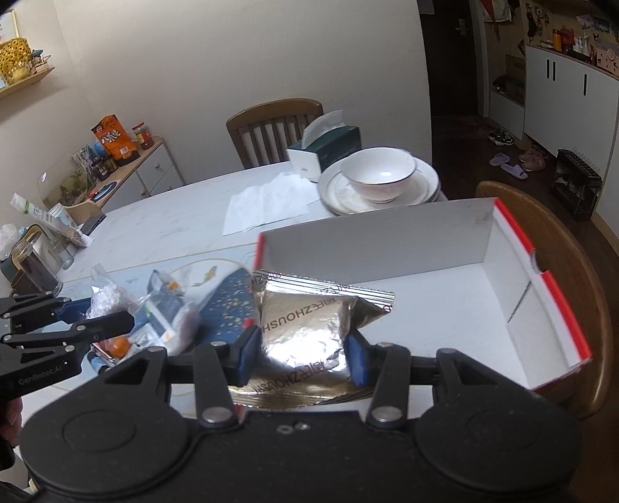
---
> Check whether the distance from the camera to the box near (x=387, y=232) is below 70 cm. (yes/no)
Yes.
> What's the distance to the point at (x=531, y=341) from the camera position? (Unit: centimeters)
21.3 cm.
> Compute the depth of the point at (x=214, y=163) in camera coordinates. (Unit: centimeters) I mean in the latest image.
133.5 cm.
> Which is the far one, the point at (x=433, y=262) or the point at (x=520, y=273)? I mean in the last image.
The point at (x=433, y=262).
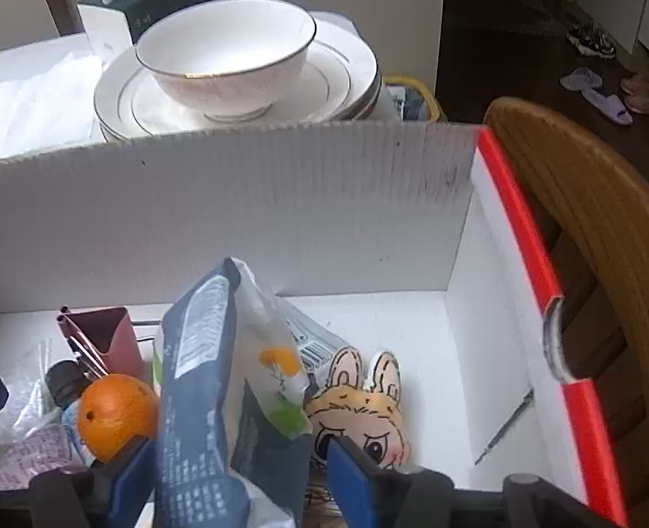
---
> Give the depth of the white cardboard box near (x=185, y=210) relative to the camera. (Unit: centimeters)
22.8 cm.
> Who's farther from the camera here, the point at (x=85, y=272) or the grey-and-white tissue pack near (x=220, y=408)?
The point at (x=85, y=272).
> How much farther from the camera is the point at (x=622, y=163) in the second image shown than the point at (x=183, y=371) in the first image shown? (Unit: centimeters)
23.0 cm.
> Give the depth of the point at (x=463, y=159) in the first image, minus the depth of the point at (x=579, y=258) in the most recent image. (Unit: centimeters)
149.8 cm.
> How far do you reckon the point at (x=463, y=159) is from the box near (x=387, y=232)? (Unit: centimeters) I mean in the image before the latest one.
207.2 cm.
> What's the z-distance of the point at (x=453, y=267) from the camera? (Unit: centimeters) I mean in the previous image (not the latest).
34.3 cm.
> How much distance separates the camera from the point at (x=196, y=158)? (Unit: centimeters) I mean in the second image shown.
20.9 cm.
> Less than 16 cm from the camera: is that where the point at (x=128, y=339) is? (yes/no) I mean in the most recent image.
No.
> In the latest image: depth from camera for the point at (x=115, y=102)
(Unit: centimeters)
34.2 cm.
